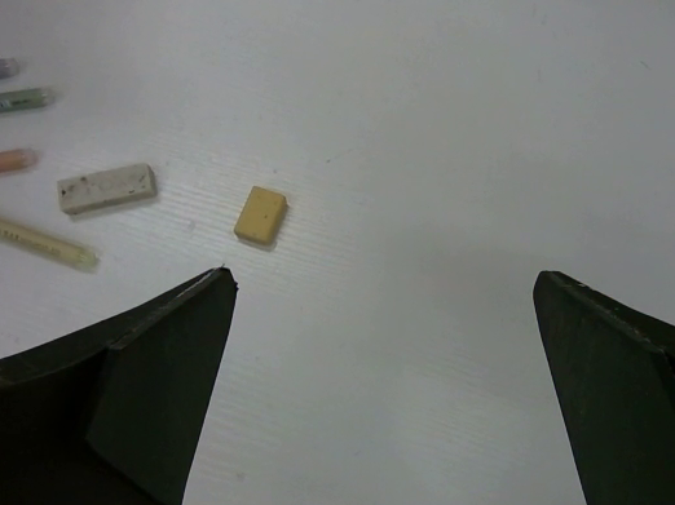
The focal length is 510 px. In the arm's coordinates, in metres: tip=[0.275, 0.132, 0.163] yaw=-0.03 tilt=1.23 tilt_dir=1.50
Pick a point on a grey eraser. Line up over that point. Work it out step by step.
Grey eraser: pixel (84, 193)
Where the gripper would land: (355, 345)
Gap right in the picture ~ -0.168 m
Gap up in the picture ~ 0.085 m
Picture right, in the arm's axes = (cos(yaw), sin(yaw)) = (cos(-0.03), sin(-0.03)) = (1.000, -0.030)
Picture up, in the arm's axes = (-sin(yaw), cos(yaw)) = (0.030, 1.000)
Move = gap right * picture right + gap up * picture up = -0.168 * (1.000, -0.030) + 0.085 * (0.030, 1.000) = (-0.165, 0.090) m
New position = tip + move = (0.275, 0.132) + (-0.165, 0.090) = (0.110, 0.222) m
Distance to move = sqrt((-0.165)**2 + 0.090**2) = 0.188 m
Lined up to begin with (within 0.02 m)? 0.188 >= 0.02, so no
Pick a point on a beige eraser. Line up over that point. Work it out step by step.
Beige eraser: pixel (260, 218)
Where the gripper would land: (355, 345)
Gap right in the picture ~ -0.060 m
Gap up in the picture ~ 0.072 m
Picture right, in the arm's axes = (cos(yaw), sin(yaw)) = (cos(-0.03), sin(-0.03)) = (1.000, -0.030)
Picture up, in the arm's axes = (-sin(yaw), cos(yaw)) = (0.030, 1.000)
Move = gap right * picture right + gap up * picture up = -0.060 * (1.000, -0.030) + 0.072 * (0.030, 1.000) = (-0.058, 0.074) m
New position = tip + move = (0.275, 0.132) + (-0.058, 0.074) = (0.217, 0.206) m
Distance to move = sqrt((-0.058)**2 + 0.074**2) = 0.094 m
Lined up to begin with (within 0.02 m)? 0.094 >= 0.02, so no
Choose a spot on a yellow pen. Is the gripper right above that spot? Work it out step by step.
Yellow pen: pixel (76, 256)
Where the gripper would land: (355, 345)
Gap right in the picture ~ -0.165 m
Gap up in the picture ~ 0.046 m
Picture right, in the arm's axes = (cos(yaw), sin(yaw)) = (cos(-0.03), sin(-0.03)) = (1.000, -0.030)
Picture up, in the arm's axes = (-sin(yaw), cos(yaw)) = (0.030, 1.000)
Move = gap right * picture right + gap up * picture up = -0.165 * (1.000, -0.030) + 0.046 * (0.030, 1.000) = (-0.164, 0.051) m
New position = tip + move = (0.275, 0.132) + (-0.164, 0.051) = (0.111, 0.183) m
Distance to move = sqrt((-0.164)**2 + 0.051**2) = 0.172 m
Lined up (within 0.02 m)? 0.172 >= 0.02, so no
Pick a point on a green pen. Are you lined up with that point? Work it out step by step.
Green pen: pixel (27, 98)
Where the gripper would land: (355, 345)
Gap right in the picture ~ -0.218 m
Gap up in the picture ~ 0.151 m
Picture right, in the arm's axes = (cos(yaw), sin(yaw)) = (cos(-0.03), sin(-0.03)) = (1.000, -0.030)
Picture up, in the arm's axes = (-sin(yaw), cos(yaw)) = (0.030, 1.000)
Move = gap right * picture right + gap up * picture up = -0.218 * (1.000, -0.030) + 0.151 * (0.030, 1.000) = (-0.213, 0.158) m
New position = tip + move = (0.275, 0.132) + (-0.213, 0.158) = (0.062, 0.290) m
Distance to move = sqrt((-0.213)**2 + 0.158**2) = 0.265 m
Lined up (within 0.02 m)? 0.265 >= 0.02, so no
